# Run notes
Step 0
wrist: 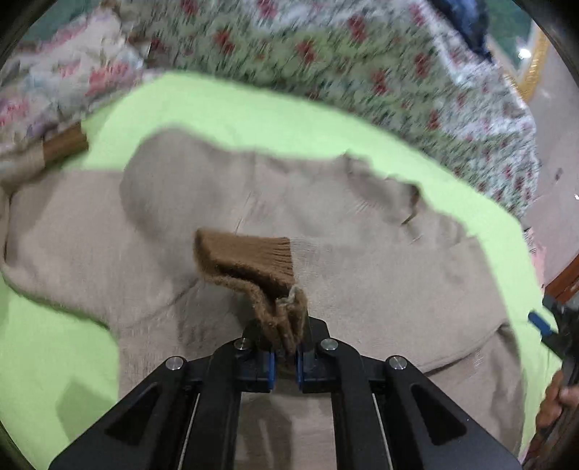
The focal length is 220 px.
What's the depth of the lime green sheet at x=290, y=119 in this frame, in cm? Approximately 29.6 cm.
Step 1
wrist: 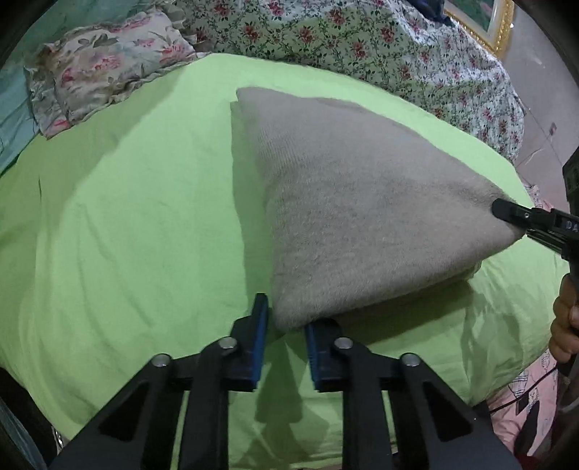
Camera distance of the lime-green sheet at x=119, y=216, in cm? Somewhere near 14.8 cm.
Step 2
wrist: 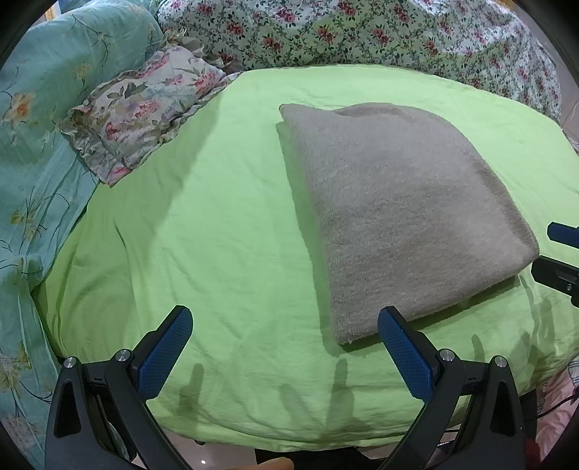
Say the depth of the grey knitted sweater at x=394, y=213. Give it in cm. Estimated at 15.9 cm.
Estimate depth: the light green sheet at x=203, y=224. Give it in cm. Roughly 24.8 cm.
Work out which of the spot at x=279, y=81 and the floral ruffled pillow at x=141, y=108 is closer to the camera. Looks like the floral ruffled pillow at x=141, y=108.
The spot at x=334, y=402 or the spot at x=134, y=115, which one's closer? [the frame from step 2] The nearer one is the spot at x=334, y=402.
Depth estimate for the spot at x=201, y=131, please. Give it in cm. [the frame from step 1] Roughly 23.9 cm.
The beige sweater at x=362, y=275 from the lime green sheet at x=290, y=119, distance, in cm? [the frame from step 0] It's about 24.3 cm.
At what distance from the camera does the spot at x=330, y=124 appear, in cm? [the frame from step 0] It's 32.3 cm away.
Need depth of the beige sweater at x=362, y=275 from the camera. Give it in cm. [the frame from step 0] The beige sweater at x=362, y=275 sits about 19.5 cm away.
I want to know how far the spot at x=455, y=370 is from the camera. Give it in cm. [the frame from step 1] It's roughly 12.9 cm from the lens.
